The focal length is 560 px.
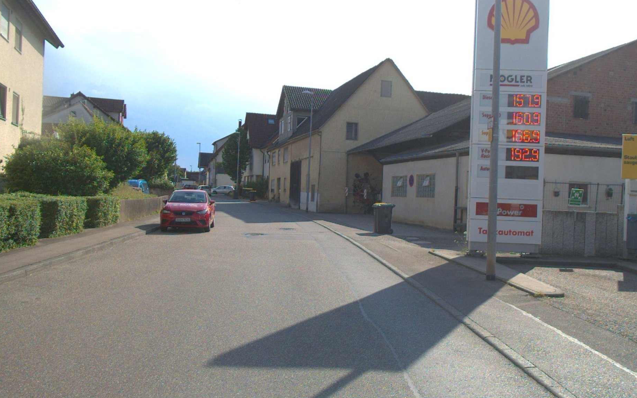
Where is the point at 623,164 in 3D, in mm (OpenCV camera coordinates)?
(7144, -765, 13108)

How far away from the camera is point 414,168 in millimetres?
27068

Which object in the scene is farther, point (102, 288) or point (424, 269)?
point (424, 269)

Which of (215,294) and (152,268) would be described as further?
(152,268)

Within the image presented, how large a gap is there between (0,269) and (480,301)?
25.7 feet

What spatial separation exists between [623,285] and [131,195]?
74.5 feet

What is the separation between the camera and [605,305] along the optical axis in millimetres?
7621

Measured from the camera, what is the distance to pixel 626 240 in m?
13.4

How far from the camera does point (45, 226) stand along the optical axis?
14485 millimetres

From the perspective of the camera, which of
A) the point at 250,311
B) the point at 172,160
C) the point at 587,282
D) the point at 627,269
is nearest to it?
the point at 250,311

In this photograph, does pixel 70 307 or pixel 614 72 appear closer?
pixel 70 307

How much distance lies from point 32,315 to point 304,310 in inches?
130

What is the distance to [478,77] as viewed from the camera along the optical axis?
13.3 m

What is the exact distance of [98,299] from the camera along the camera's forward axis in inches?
309

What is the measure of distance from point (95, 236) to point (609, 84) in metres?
28.0

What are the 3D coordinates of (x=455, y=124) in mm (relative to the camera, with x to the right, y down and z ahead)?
(7081, -3696, 29031)

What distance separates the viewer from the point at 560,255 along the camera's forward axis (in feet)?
44.6

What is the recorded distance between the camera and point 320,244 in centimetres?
1630

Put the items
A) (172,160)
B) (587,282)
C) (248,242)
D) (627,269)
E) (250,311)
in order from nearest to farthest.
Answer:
(250,311), (587,282), (627,269), (248,242), (172,160)

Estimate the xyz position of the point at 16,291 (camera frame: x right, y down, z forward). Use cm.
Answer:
(-452, 132, 842)

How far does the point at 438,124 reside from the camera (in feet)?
100

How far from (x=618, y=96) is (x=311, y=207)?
21.5 m

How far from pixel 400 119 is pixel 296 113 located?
1168 centimetres
